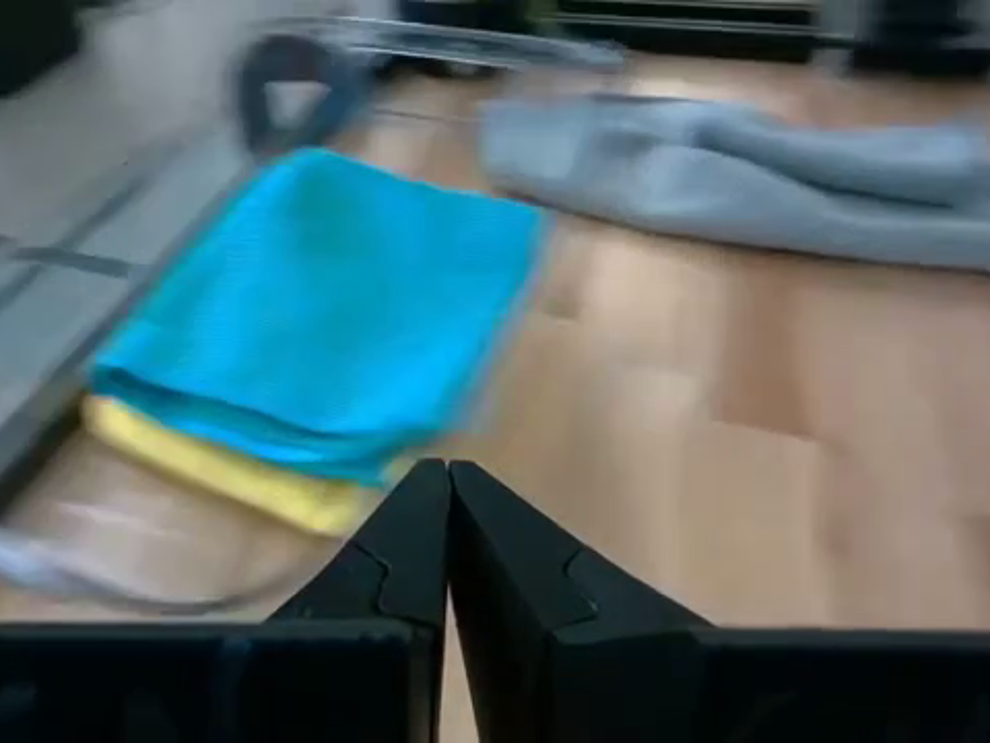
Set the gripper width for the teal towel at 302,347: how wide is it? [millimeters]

approximately 126 mm

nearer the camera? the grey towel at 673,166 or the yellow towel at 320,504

the yellow towel

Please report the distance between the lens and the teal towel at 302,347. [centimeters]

approximately 25.0 cm

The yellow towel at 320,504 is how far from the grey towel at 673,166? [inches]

approximately 10.5 in

